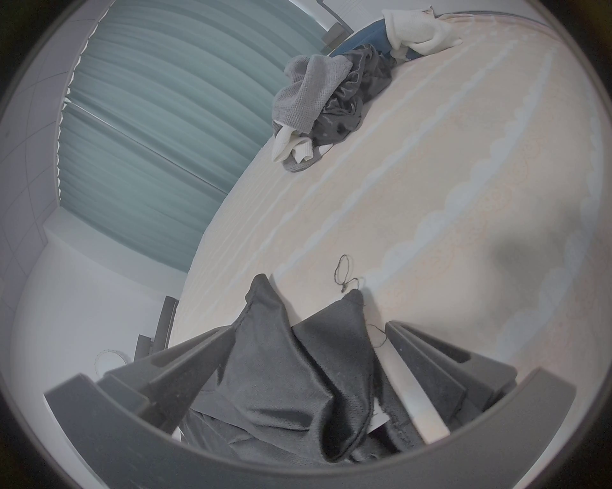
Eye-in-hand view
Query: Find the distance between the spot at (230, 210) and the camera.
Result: 70.6 cm
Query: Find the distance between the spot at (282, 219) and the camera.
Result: 24.7 cm
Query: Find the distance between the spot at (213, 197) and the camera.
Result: 154.6 cm
